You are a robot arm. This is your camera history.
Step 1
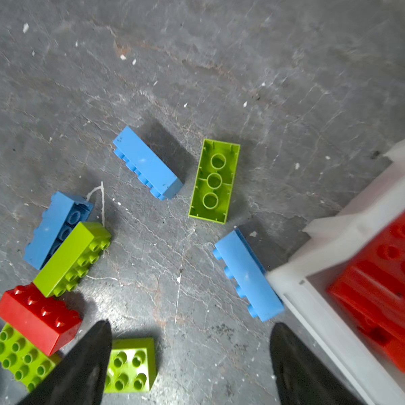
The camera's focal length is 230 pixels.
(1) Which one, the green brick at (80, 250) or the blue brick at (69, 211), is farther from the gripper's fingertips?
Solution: The blue brick
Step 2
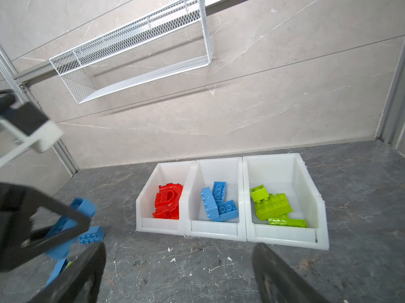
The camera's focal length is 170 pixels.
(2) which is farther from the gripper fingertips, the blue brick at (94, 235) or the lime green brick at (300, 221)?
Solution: The blue brick
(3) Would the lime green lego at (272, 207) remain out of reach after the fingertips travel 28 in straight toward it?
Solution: No
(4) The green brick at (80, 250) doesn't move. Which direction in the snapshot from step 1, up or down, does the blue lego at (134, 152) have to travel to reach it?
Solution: Down
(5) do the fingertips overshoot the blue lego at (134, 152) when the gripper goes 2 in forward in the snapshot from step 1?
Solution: No
